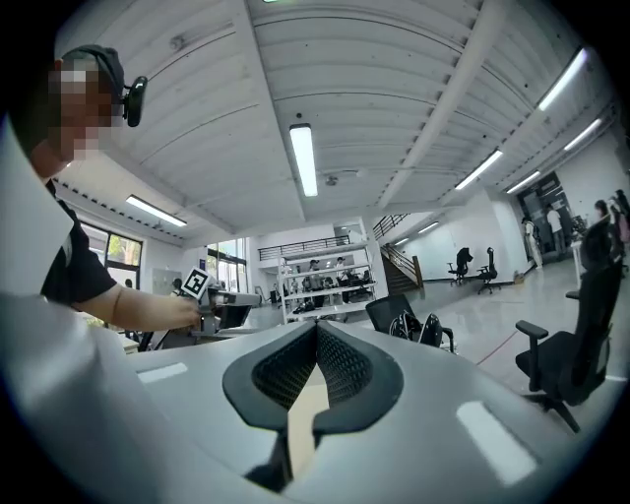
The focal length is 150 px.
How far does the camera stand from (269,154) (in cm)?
169.3

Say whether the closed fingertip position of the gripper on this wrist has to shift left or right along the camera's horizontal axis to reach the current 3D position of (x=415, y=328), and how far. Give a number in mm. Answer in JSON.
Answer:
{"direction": "right", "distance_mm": 830}

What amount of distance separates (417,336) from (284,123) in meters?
2.442

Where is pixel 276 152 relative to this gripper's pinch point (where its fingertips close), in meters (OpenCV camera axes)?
(-0.527, -1.305, 1.580)

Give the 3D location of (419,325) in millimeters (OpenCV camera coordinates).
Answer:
(849, 637, 1002)

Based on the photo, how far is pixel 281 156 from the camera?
5.139 ft

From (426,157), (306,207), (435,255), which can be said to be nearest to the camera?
(426,157)

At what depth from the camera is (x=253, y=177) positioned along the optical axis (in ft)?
6.752

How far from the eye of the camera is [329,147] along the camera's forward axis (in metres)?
1.736

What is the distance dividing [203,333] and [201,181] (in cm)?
249.3

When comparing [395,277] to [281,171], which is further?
[395,277]

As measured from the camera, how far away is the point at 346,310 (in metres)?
2.622

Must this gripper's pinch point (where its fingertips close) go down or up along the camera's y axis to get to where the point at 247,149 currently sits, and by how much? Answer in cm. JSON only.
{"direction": "up", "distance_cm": 129.0}

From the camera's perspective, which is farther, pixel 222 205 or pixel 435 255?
pixel 435 255

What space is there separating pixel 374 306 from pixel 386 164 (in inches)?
88.62

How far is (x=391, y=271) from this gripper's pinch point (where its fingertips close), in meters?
6.199

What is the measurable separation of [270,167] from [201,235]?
308.6 centimetres

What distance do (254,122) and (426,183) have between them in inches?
136.94

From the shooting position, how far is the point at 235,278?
5102 millimetres

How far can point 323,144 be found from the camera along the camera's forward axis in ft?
5.507

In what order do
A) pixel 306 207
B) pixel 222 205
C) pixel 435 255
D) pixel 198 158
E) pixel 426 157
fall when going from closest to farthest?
pixel 198 158 < pixel 426 157 < pixel 222 205 < pixel 306 207 < pixel 435 255

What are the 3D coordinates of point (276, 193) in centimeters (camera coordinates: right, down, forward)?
(-75.8, -101.5, 257.7)

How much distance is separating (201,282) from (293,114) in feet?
5.736

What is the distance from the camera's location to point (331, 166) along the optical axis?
2.123m

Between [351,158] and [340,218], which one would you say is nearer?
[351,158]

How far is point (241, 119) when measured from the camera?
1.144 meters

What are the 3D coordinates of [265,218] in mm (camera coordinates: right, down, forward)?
(-1255, -737, 3423)
